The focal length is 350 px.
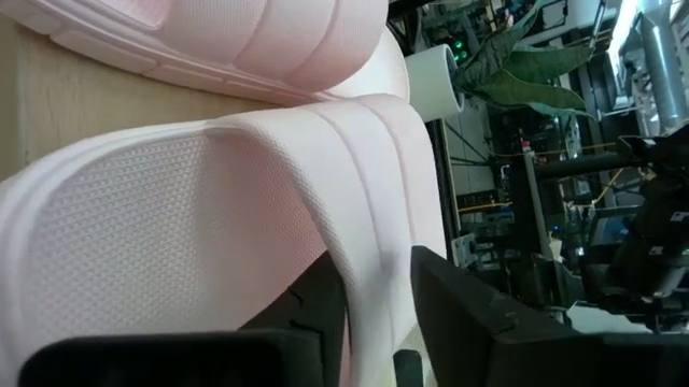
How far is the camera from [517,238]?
900 mm

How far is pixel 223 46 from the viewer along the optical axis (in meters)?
0.101

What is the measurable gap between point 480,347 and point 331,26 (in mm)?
103

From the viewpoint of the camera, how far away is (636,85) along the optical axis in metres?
4.266

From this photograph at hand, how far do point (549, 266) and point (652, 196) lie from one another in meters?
0.186

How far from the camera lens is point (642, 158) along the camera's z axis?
1.172 ft

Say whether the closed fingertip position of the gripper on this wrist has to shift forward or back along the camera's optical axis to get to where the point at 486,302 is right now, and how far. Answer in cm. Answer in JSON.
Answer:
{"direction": "back", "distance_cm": 4.1}

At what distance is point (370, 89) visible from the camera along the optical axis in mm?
198

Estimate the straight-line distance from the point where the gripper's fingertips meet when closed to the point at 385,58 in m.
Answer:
0.160

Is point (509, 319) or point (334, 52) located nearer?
point (509, 319)

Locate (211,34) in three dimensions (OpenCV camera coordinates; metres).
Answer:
(-0.037, -0.045, 0.096)

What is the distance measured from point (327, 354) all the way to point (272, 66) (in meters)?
0.092

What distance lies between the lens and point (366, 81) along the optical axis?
195 millimetres

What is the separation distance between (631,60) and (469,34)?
200.1 centimetres

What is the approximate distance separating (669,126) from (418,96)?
198.09 inches

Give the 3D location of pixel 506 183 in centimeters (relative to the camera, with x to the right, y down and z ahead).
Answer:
(46.4, -4.0, 101.3)

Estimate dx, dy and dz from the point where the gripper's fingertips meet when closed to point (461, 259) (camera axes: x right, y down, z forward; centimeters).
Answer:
(17.2, 8.1, 44.7)

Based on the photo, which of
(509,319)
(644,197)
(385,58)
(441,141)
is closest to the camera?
(509,319)

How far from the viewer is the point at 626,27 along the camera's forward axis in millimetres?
4128

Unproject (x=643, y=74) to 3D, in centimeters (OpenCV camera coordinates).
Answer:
(356.2, -147.5, 415.7)

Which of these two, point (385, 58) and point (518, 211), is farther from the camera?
point (518, 211)

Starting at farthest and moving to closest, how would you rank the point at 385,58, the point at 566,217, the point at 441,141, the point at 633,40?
1. the point at 633,40
2. the point at 566,217
3. the point at 441,141
4. the point at 385,58

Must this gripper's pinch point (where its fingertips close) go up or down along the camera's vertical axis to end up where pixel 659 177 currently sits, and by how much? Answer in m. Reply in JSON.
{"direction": "up", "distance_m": 0.038}

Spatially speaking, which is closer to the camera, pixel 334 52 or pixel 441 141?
pixel 334 52

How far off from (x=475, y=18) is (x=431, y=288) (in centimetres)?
477.2

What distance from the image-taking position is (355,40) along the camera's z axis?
4.82 inches

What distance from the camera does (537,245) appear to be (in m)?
0.846
